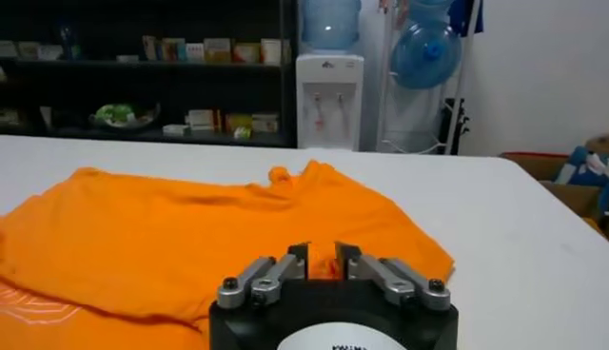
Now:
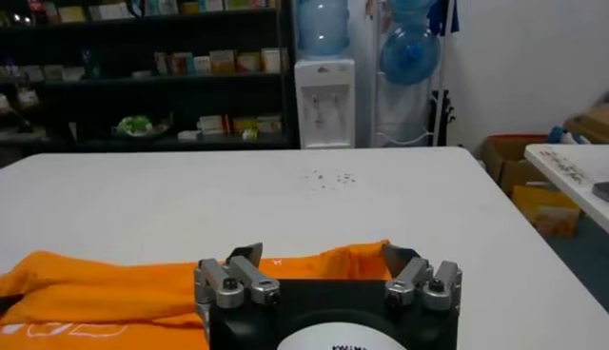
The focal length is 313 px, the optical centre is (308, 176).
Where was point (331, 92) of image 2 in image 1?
[336, 91]
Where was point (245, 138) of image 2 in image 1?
[236, 137]
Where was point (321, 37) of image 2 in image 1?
[328, 28]
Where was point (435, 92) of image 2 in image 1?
[450, 100]
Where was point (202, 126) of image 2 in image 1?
[190, 121]
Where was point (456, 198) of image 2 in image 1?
[524, 234]
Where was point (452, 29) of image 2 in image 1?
[476, 29]
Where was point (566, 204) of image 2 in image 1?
hidden
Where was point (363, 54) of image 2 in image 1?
[373, 52]
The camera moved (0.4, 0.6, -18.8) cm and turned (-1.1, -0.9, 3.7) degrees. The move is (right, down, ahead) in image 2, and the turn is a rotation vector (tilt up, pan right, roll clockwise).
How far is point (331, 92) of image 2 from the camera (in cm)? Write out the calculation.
Same point in image 1: (336, 91)
Lens distortion: small
Without the rotation = (336, 91) rotated by (1.1, 0.9, -3.7) degrees = (335, 83)
Parallax in y = 83 − 92 = -9 px, too small to triangulate
Depth ≈ 159.6 cm
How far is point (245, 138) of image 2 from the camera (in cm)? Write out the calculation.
Same point in image 1: (236, 137)
Lens distortion: small
Without the rotation = (236, 137) rotated by (1.1, 0.9, -3.7) degrees = (238, 136)
Parallax in x = 238 − 245 = -7 px, too small to triangulate
Depth ≈ 186.9 cm
